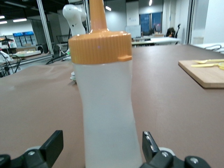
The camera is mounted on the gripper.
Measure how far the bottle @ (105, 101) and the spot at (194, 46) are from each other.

about 1468 millimetres

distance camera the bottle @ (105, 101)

about 105 millimetres

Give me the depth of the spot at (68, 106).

about 340 millimetres

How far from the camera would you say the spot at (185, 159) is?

about 97 millimetres

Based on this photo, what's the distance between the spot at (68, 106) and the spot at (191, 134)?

about 269 millimetres

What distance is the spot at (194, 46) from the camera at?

about 1285 millimetres

